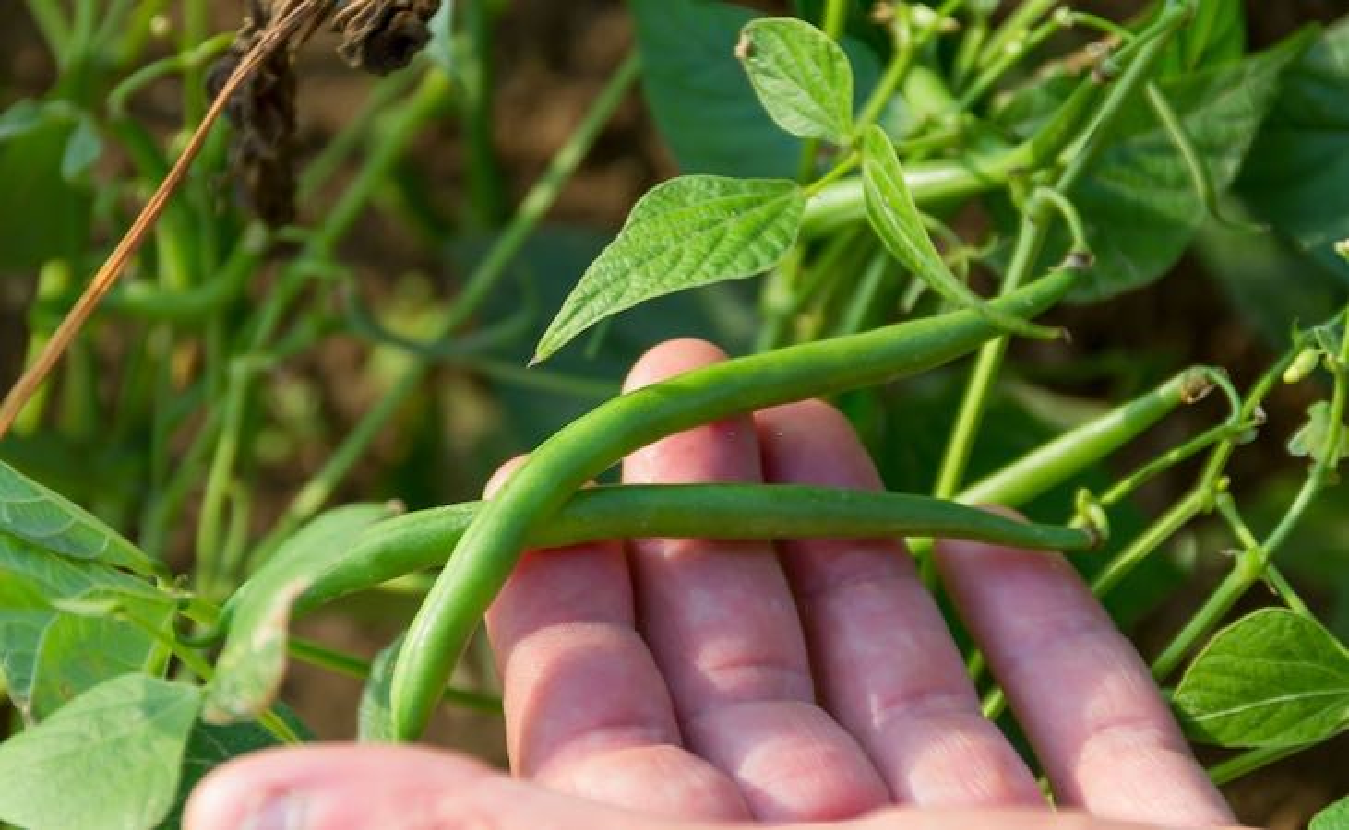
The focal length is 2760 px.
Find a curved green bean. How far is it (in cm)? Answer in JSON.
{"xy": [661, 521], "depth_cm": 40.6}
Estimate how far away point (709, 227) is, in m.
0.395
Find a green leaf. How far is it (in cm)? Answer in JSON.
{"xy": [683, 246], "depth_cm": 39.1}
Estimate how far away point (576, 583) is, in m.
0.408
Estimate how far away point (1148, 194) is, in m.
0.468
